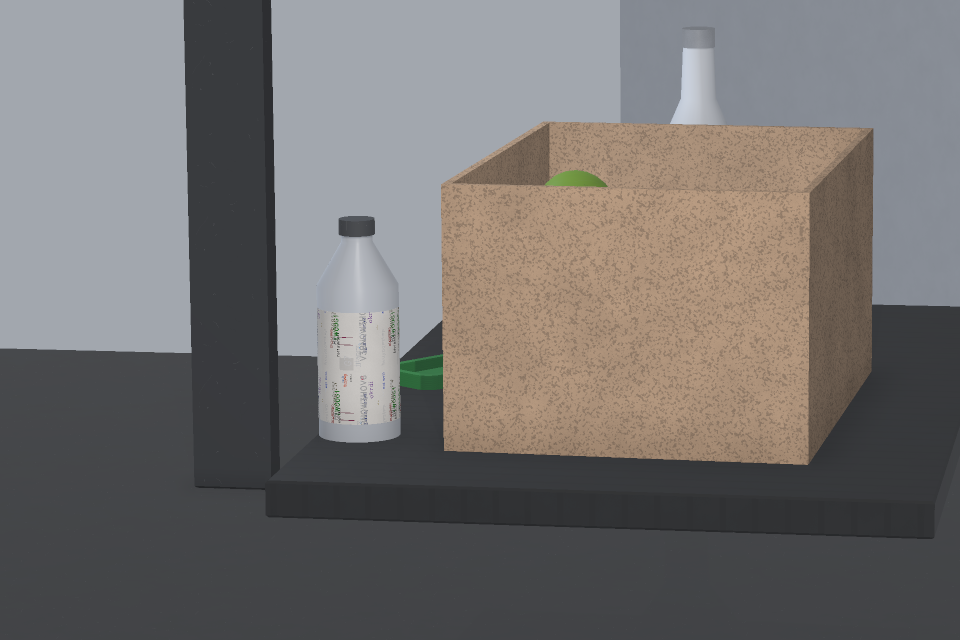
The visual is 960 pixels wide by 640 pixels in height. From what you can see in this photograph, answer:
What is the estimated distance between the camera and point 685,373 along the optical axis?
3.172m

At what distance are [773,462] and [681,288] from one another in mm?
158

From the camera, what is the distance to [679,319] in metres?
3.165

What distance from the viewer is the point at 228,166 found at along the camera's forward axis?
684.2 cm

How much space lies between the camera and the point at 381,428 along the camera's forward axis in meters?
3.267

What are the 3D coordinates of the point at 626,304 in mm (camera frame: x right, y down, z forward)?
(118, -12, 3173)

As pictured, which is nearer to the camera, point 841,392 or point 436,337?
point 841,392

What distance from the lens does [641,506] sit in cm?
307.1

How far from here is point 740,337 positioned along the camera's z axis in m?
3.157

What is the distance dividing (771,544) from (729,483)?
11.223 ft

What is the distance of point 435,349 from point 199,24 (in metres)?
3.213

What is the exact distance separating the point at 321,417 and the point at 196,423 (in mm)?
3675

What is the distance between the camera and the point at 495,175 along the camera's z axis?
11.004ft

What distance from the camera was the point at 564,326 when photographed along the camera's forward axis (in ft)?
10.458

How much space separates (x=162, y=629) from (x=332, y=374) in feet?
9.153

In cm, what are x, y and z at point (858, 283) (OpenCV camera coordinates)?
(33.0, -3.2, 343.7)

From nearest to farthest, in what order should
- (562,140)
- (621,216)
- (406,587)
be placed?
(621,216)
(562,140)
(406,587)

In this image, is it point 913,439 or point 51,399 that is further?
point 51,399

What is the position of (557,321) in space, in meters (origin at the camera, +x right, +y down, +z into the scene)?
(0.063, 0.001, 3.188)

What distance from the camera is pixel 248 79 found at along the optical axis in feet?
22.336

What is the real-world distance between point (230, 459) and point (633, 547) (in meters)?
0.833

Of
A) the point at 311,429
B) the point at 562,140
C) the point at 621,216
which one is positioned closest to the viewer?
the point at 621,216

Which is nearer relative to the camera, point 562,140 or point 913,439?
point 913,439
